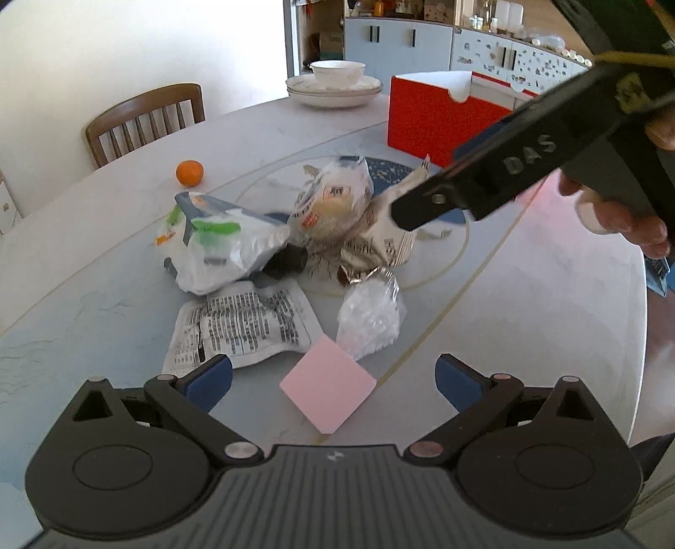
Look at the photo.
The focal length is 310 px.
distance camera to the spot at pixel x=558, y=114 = 0.08 metres.
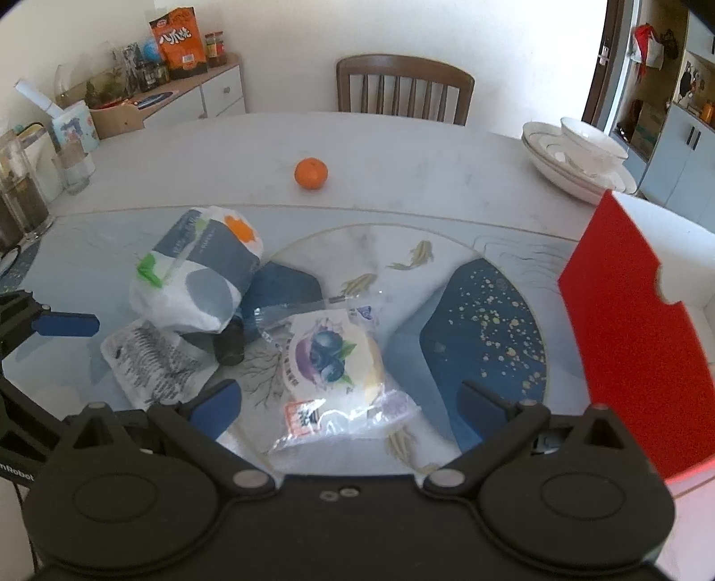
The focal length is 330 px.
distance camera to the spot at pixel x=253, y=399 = 0.21 metres.
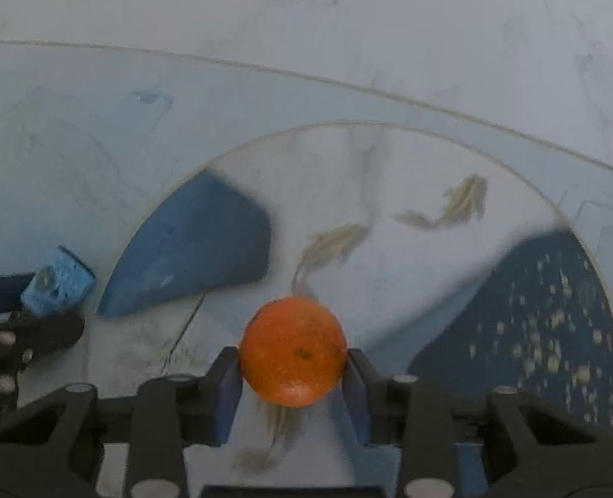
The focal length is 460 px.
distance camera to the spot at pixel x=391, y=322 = 0.20 metres.
